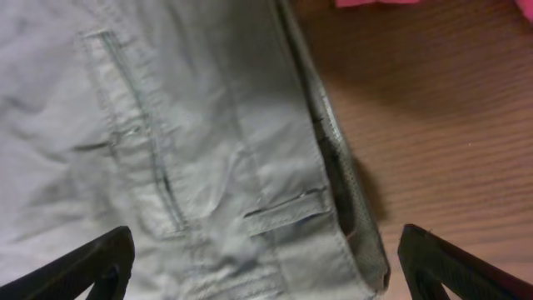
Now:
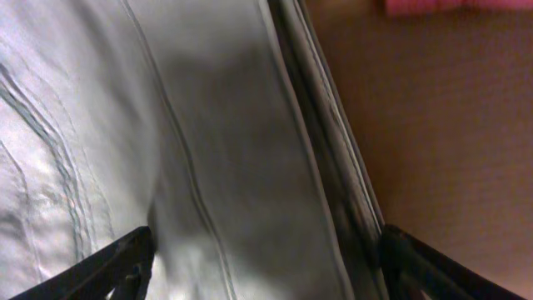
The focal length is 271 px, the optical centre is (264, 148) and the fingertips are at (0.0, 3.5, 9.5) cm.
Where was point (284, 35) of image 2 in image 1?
[283, 24]
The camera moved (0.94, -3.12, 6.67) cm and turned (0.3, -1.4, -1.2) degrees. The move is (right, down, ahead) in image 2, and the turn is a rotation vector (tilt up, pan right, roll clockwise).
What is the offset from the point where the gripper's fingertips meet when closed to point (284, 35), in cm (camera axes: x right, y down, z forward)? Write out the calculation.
Same point in image 1: (283, 24)
Lens distortion: small
Corrected for the turn = (283, 24) rotated by (-0.3, 1.4, 1.2) degrees = (292, 26)
Shift in y = 26 - 35 = -9 px, too small to triangulate
Estimated depth: about 8.7 cm
Right of the camera = (x - centre x) * depth / focal length = (284 - 264) * 8.7 / 271 = 0.6 cm
Down from the camera = (y - centre y) * depth / focal length = (35 - 148) * 8.7 / 271 = -3.6 cm
From the fingertips = (right, down, depth) - fingertips = (0.6, -3.6, 8.7) - (0.0, 3.5, 9.5) = (0.6, -7.1, -0.8) cm
Between the fingers? no
